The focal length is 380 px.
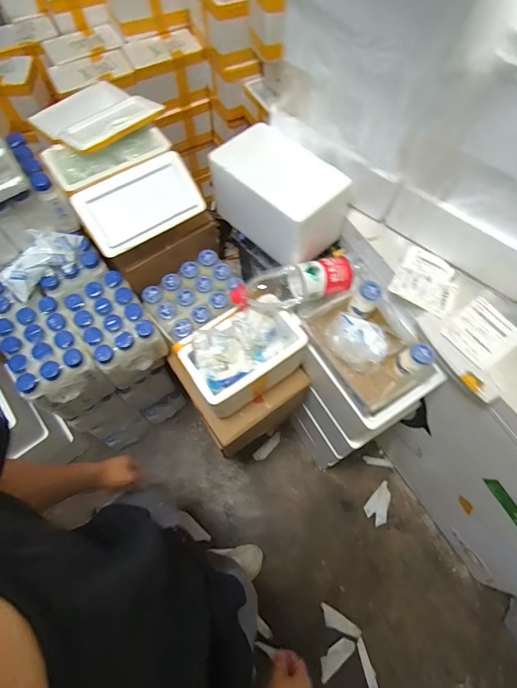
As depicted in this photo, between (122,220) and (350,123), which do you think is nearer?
(350,123)

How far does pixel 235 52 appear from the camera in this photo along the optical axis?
1.190 meters

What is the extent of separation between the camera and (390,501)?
53.73 inches

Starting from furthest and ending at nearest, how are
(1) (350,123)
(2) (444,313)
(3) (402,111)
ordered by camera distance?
(2) (444,313), (1) (350,123), (3) (402,111)

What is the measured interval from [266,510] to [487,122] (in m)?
1.260

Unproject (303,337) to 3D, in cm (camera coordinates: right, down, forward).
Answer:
(10.0, -1.7, 82.7)

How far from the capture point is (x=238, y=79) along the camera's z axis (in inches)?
48.56

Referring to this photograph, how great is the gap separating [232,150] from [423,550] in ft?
4.473

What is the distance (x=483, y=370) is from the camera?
0.747 meters

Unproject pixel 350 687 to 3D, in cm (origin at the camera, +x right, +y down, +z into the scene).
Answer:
(27.8, 102.9, 120.1)

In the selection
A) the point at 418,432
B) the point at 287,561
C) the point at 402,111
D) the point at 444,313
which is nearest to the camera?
the point at 402,111

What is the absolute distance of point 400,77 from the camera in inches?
22.23

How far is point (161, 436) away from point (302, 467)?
53.0cm

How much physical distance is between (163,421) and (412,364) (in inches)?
38.39

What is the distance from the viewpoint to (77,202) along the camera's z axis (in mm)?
802

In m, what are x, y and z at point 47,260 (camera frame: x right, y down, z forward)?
(-0.470, -0.189, 0.848)

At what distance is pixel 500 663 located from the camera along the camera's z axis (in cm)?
117.2

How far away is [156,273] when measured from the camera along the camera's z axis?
0.952 m

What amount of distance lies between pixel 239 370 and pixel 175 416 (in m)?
0.749

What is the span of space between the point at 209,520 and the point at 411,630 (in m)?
0.721

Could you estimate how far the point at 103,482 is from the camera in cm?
64.4

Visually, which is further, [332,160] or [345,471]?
[345,471]

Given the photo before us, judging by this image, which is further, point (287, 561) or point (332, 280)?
point (287, 561)
